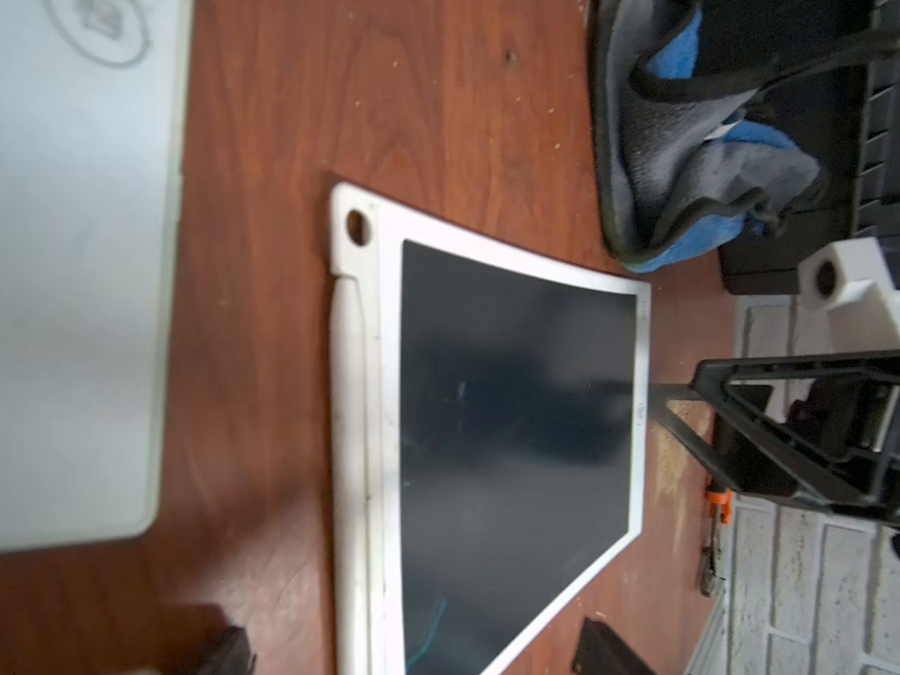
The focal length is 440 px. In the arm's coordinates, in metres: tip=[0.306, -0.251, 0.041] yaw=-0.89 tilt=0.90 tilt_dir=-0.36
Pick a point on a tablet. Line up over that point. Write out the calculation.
Tablet: pixel (490, 357)
Spot straight below the gripper: (341, 594)
Gap right in the picture ~ 0.067 m
Gap up in the picture ~ 0.057 m
Picture right, in the arm's axes = (cos(yaw), sin(yaw)) = (cos(-0.89), sin(-0.89)) = (0.629, -0.777)
Picture up, in the arm's axes = (-sin(yaw), cos(yaw)) = (0.777, 0.629)
Move = gap right * picture right + gap up * picture up = 0.067 * (0.629, -0.777) + 0.057 * (0.777, 0.629) = (0.086, -0.016) m
Target = tip + move = (0.306, -0.251) + (0.086, -0.016) = (0.392, -0.267) m
Length of the move = sqrt(0.086**2 + (-0.016)**2) = 0.087 m
Lined up already (within 0.02 m)? 0.087 >= 0.02, so no
